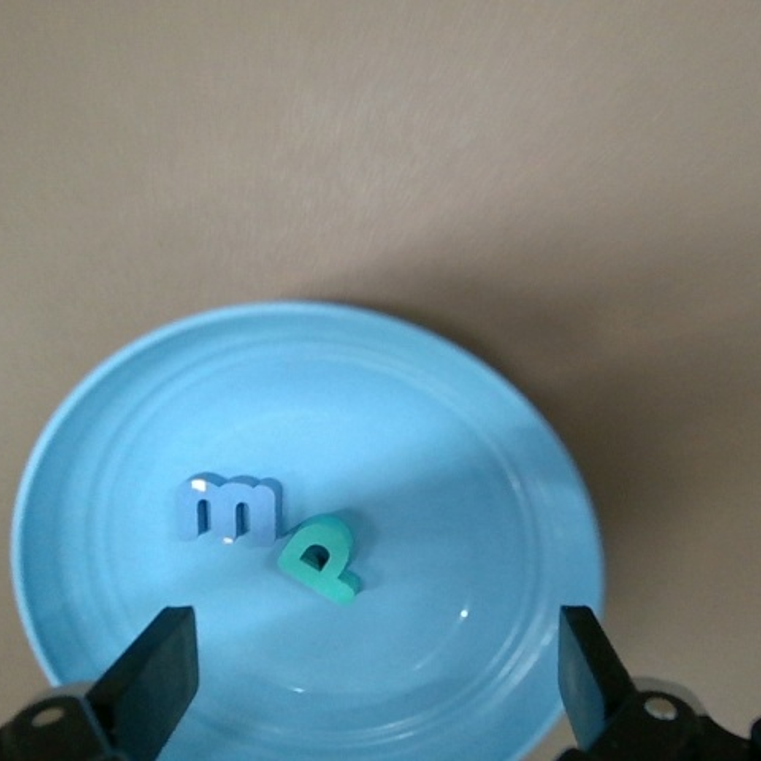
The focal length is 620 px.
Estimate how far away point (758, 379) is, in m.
0.21
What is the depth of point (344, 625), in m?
0.23
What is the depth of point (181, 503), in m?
0.21
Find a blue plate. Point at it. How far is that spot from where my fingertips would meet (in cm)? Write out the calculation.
Where the fingertips would meet: pixel (380, 619), depth ≈ 16.4 cm
Blue plate: pixel (432, 413), depth ≈ 20.2 cm
Ahead = object depth − fingertip depth = 20.2 − 16.4 = 3.8 cm
Right of the fingertips ≈ 1.5 cm
Down from the fingertips ≈ -5.4 cm
Distance = √(ahead² + right² + down²) = √(3.8² + 1.5² + (-5.4)²) = 6.8 cm
